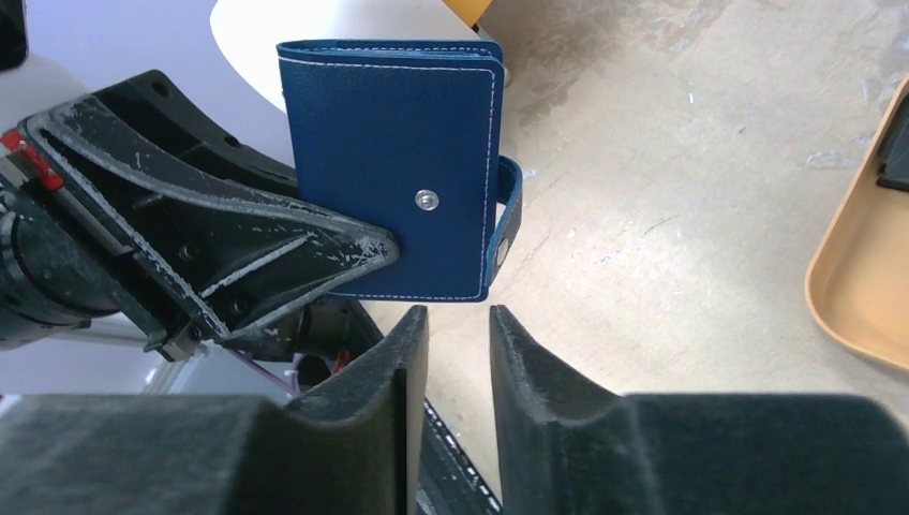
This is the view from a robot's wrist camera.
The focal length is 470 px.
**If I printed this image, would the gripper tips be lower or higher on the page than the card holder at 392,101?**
Lower

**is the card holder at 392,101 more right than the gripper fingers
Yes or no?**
No

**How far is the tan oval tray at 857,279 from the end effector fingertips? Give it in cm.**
28.6 centimeters

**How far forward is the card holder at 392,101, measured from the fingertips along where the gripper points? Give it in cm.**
5.7 centimeters

